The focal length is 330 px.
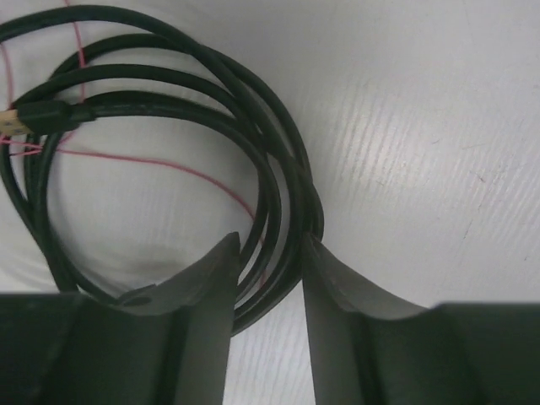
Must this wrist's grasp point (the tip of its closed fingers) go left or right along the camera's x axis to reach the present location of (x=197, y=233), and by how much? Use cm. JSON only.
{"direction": "left", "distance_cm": 3.7}

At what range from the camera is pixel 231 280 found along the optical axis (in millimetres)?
123

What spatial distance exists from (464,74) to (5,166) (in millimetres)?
213

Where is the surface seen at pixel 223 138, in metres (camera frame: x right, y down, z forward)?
(-0.023, -0.032, 0.155)

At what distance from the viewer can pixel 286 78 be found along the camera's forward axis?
0.478 feet

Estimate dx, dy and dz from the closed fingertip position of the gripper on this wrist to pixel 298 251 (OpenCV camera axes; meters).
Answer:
(0.014, 0.003, 0.008)

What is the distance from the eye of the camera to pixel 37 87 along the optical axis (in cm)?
14.2

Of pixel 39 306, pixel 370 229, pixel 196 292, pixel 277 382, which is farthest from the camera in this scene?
pixel 277 382

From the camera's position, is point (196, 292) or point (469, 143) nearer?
point (196, 292)

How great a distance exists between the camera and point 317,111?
0.490 feet

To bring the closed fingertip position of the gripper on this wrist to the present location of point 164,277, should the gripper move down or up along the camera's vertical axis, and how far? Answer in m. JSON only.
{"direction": "down", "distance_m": 0.020}

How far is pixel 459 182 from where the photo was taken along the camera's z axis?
0.15 m

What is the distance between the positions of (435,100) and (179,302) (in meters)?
0.14

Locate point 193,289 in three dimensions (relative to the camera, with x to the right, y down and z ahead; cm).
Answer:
(-2.0, 2.1, 8.5)

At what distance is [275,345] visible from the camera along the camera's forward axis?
18.7 cm

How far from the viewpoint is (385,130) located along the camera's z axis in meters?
0.15

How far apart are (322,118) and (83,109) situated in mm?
104

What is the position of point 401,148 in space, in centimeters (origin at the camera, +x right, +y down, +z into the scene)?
(6.0, -2.7, 15.2)

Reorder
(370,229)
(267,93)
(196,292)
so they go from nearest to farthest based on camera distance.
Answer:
1. (196,292)
2. (267,93)
3. (370,229)

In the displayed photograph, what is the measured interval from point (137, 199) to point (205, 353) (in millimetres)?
109

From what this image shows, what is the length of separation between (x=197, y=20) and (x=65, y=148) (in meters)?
0.09

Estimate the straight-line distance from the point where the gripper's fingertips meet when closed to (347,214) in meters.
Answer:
0.04

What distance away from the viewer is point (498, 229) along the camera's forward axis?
0.16 meters

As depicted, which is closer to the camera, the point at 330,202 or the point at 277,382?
the point at 330,202

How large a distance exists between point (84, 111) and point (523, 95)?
0.19 m

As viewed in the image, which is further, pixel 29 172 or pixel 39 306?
pixel 29 172

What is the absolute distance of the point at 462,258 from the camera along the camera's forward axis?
165 millimetres
